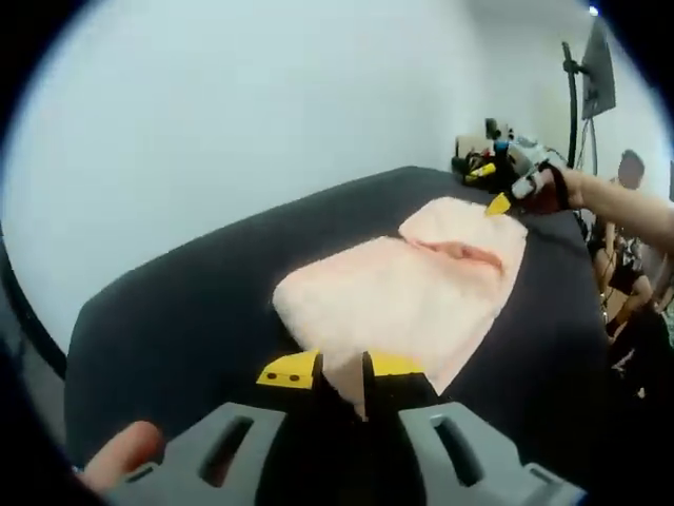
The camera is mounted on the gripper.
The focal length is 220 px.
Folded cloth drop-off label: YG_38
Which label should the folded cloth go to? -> The folded cloth should go to YG_38.
Quick one: depth of the dark table at pixel (190, 306)? Answer in a sentence. -> It's roughly 22.7 cm from the lens.
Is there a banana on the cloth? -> No, there is no banana on the cloth.
Checking: how far is the surface at (261, 366) from my camera right now? Tell me briefly. -> Somewhere near 16.1 cm.
From the surface at (421, 396), how far is the surface at (286, 154)? Answer in a sentence. -> I'd say 52.8 cm.
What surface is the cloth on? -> The cloth is lying on a dark, flat surface next to a white wall.
How far away does the surface at (421, 396) sit from the point where this was shot? Answer in a sentence. -> I'd say 6.6 cm.
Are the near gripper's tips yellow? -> Yes, they're yellow.
